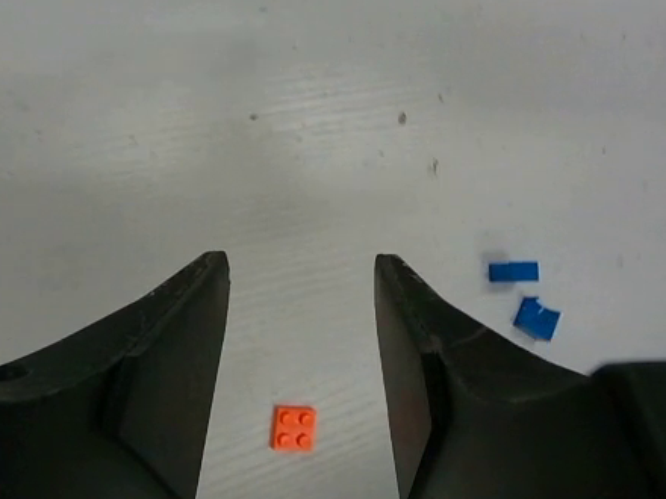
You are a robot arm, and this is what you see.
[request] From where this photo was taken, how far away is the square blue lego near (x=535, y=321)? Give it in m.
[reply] The square blue lego near (x=535, y=321) lies at roughly 0.28 metres from the camera.
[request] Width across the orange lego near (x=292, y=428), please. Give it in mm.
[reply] The estimated width of the orange lego near (x=292, y=428) is 16 millimetres.
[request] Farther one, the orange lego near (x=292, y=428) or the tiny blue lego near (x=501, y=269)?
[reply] When the orange lego near (x=292, y=428) and the tiny blue lego near (x=501, y=269) are compared by camera distance, the farther is the tiny blue lego.
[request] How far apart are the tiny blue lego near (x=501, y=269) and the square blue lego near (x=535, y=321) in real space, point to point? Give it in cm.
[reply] distance from the tiny blue lego near (x=501, y=269) to the square blue lego near (x=535, y=321) is roughly 3 centimetres
